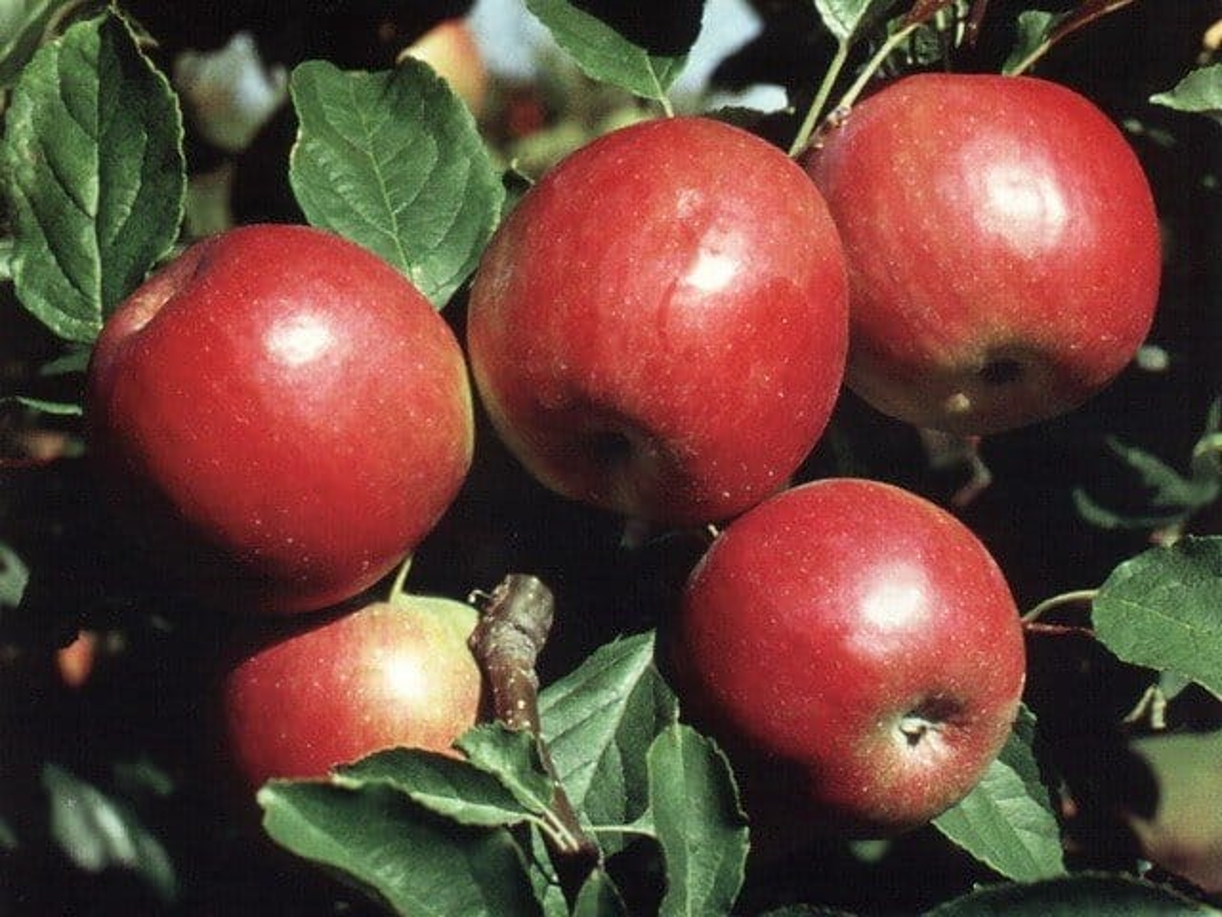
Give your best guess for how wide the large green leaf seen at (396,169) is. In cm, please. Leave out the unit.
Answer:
3.8
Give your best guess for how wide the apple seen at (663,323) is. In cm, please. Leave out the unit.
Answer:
7.3
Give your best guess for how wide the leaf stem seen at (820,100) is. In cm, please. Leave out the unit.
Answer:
0.2
